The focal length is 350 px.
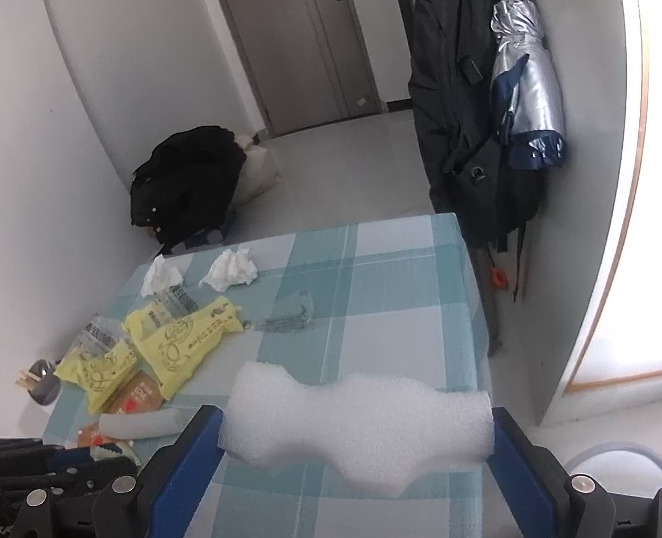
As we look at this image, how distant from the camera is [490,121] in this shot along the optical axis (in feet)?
1.212

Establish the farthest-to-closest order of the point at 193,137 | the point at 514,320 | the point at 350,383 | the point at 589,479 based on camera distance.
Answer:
1. the point at 193,137
2. the point at 514,320
3. the point at 350,383
4. the point at 589,479

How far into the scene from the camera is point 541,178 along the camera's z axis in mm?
403

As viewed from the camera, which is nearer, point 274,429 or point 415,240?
point 274,429

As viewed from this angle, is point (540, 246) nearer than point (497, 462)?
No

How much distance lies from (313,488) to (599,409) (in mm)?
555

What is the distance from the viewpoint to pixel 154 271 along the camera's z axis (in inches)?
14.58

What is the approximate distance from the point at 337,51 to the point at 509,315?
2.097 m

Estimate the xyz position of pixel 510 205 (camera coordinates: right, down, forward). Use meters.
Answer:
(0.243, -0.094, 0.430)

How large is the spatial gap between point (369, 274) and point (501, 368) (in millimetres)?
471

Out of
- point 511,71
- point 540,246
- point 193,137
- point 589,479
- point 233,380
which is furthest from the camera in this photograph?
point 193,137

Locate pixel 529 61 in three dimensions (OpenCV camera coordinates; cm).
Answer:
(19.8, -22.6, 27.5)

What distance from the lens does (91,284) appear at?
1013 millimetres

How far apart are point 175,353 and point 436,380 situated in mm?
219

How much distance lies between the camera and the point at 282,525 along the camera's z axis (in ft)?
0.531

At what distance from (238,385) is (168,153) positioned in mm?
1228

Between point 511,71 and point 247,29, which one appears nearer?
point 511,71

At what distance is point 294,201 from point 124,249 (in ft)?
2.394

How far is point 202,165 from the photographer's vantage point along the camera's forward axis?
1145 mm

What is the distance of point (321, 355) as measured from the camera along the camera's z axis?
25.2 centimetres

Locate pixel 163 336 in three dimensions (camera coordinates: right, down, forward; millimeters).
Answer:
(-160, 60, 302)

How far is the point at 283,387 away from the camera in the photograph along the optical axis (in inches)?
4.27

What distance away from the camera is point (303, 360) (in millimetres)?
254
